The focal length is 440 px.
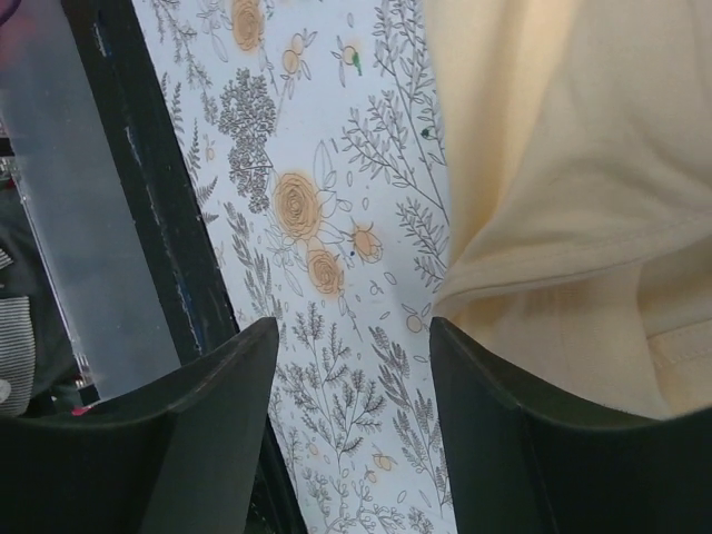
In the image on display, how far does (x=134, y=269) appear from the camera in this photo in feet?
1.489

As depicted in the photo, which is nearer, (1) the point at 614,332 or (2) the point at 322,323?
(1) the point at 614,332

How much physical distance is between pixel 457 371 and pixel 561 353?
0.067 meters

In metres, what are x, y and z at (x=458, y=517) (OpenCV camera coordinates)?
(0.024, 0.058, 0.103)

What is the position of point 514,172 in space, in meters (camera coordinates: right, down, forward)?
(0.050, -0.031, 0.137)

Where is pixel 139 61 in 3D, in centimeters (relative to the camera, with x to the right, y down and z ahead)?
(-16.9, -16.4, 33.7)

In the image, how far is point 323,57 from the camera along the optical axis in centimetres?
21.4

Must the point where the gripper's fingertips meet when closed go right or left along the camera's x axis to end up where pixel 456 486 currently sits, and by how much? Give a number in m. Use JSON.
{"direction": "right", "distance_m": 0.025}

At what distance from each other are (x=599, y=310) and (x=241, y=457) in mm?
121

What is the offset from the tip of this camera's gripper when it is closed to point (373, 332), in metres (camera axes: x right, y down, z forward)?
(0.011, 0.014, 0.091)

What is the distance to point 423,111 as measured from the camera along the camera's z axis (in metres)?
0.185

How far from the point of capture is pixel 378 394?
0.250 m

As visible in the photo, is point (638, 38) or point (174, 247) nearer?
point (638, 38)

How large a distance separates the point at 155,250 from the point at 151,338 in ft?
0.388

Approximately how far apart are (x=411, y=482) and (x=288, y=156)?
0.200 meters

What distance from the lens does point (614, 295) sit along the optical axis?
145 mm

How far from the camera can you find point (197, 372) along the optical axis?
94 mm

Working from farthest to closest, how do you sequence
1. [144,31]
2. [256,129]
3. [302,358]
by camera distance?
[144,31] > [302,358] > [256,129]

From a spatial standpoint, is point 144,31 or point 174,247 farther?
point 174,247

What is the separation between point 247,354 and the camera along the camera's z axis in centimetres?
10.6

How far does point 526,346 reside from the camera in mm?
156

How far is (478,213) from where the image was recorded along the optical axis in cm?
14.9

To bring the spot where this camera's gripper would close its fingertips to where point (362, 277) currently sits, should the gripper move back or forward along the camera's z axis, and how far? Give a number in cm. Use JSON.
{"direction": "forward", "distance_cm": 8.6}

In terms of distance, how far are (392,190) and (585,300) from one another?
9.8 centimetres

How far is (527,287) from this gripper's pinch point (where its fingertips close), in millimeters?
58

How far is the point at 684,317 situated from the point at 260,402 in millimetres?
131

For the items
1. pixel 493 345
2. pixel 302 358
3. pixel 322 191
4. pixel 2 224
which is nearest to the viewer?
pixel 493 345
